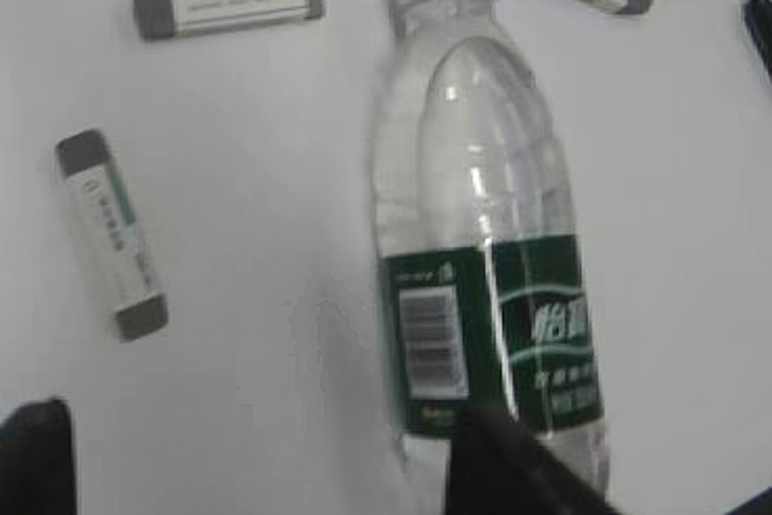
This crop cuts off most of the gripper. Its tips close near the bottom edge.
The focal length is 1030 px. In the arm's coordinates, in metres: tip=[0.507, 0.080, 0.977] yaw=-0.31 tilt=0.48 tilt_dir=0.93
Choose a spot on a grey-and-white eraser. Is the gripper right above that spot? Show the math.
Grey-and-white eraser: at (243, 3)
Where the gripper would land: (138, 368)
Error right in the picture ≈ 0.032 m
Error up in the picture ≈ 0.117 m
Picture right, in the arm's axes = (cos(yaw), sin(yaw)) = (cos(-0.31), sin(-0.31)) = (0.952, -0.305)
Picture up, in the arm's axes = (-sin(yaw), cos(yaw)) = (0.305, 0.952)
Move = error right × picture right + error up × picture up = 0.032 × (0.952, -0.305) + 0.117 × (0.305, 0.952) = (0.066, 0.102) m
New position = tip + move = (0.507, 0.080) + (0.066, 0.102) = (0.573, 0.182) m
Distance to move = √(0.066² + 0.102²) = 0.121 m
Lined up (within 0.02 m)? 0.121 ≥ 0.02, so no
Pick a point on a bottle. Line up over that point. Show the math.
Bottle: at (484, 317)
Where the gripper would land: (138, 368)
Error right in the picture ≈ 0.093 m
Error up in the picture ≈ 0.018 m
Picture right, in the arm's axes = (cos(yaw), sin(yaw)) = (cos(-0.31), sin(-0.31)) = (0.952, -0.305)
Picture up, in the arm's axes = (-sin(yaw), cos(yaw)) = (0.305, 0.952)
Move = error right × picture right + error up × picture up = 0.093 × (0.952, -0.305) + 0.018 × (0.305, 0.952) = (0.094, -0.011) m
New position = tip + move = (0.507, 0.080) + (0.094, -0.011) = (0.601, 0.069) m
Distance to move = √(0.094² + (-0.011)²) = 0.095 m
Lined up before moving (within 0.02 m)? 0.095 ≥ 0.02, so no
